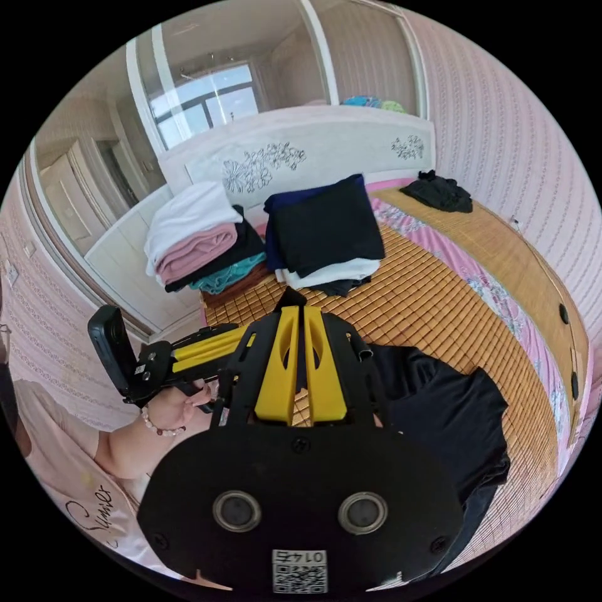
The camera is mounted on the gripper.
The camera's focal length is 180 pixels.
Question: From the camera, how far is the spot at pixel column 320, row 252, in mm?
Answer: Depth: 466 mm.

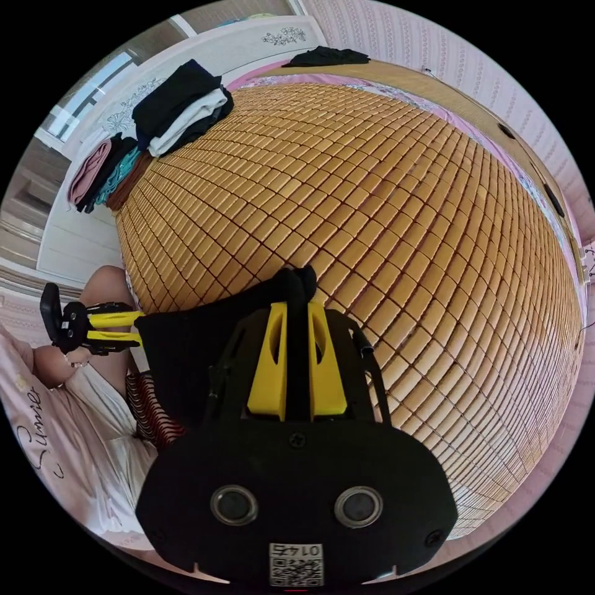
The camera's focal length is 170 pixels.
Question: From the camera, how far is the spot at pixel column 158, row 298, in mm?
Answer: Depth: 346 mm.

